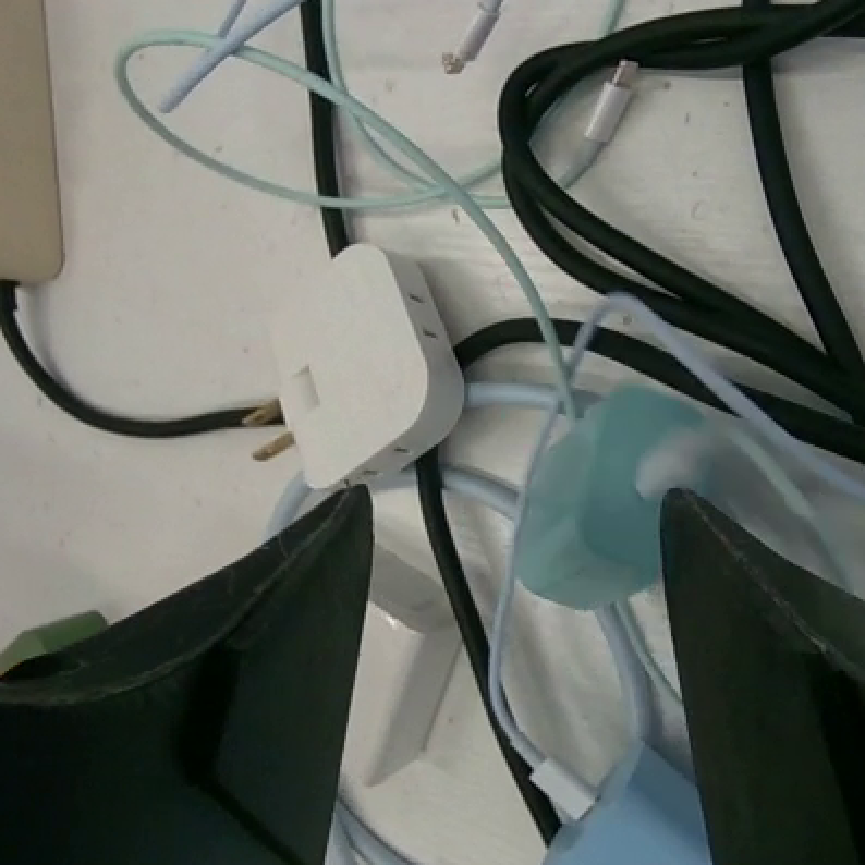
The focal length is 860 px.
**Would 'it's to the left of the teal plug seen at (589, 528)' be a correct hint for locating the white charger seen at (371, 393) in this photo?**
yes

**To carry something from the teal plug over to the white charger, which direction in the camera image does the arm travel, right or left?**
left

